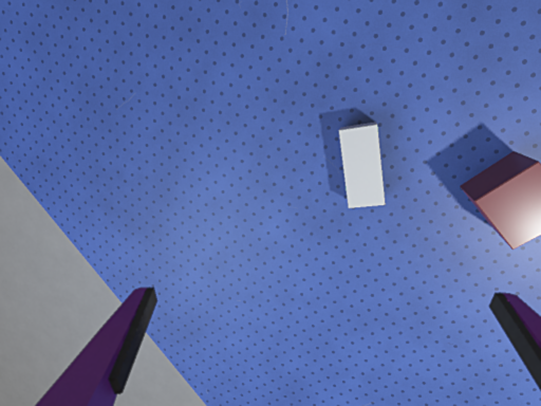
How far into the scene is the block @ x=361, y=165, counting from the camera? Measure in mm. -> Approx. 256 millimeters
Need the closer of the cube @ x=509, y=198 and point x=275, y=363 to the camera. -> The cube @ x=509, y=198
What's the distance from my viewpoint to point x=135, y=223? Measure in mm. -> Approx. 343 millimeters
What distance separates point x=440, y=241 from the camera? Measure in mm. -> Approx. 279 millimeters
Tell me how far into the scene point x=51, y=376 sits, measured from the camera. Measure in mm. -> Approx. 1412 millimeters
